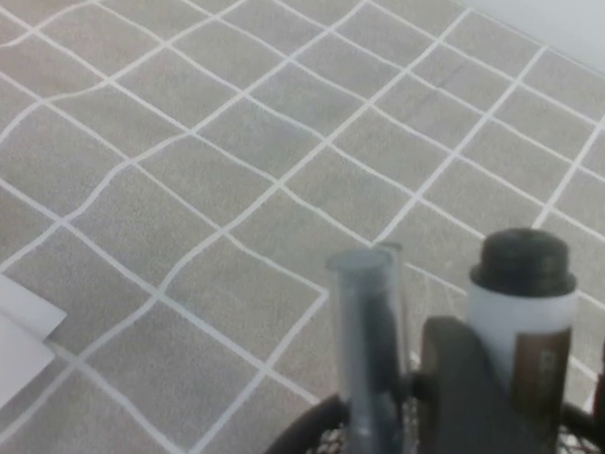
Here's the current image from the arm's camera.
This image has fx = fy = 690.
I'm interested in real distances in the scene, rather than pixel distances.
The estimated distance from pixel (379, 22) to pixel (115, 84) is 0.15 m.
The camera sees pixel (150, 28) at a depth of 0.34 m.
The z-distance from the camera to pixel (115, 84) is 0.30 m.
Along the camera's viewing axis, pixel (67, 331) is 0.22 m out.
